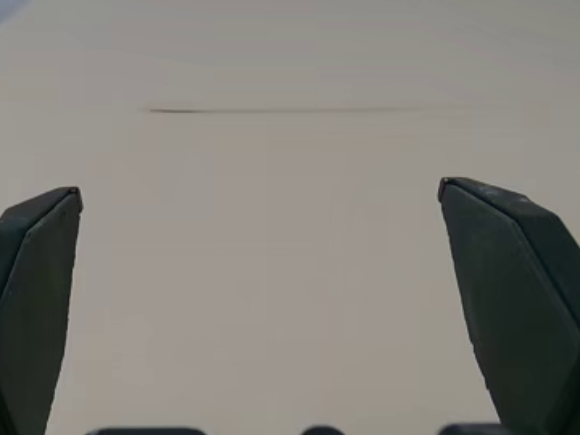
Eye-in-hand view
**What distance is pixel <10, 348> from the camera at? (Unit: m) Just the number.**
0.084

**Between pixel <37, 302> and pixel <381, 413>, what's closest to the camera?**
pixel <37, 302>

**Could you check which is nearer to the camera, pixel <572, 393> or pixel <227, 5>?**
pixel <572, 393>

**whether pixel <94, 215> is farther from the viewer than pixel <318, 81>
(Y/N)**
N.

**Estimate how far pixel <381, 413> lies from pixel <10, 348> in the physical scene. (Unit: m) Just the number.**
0.156

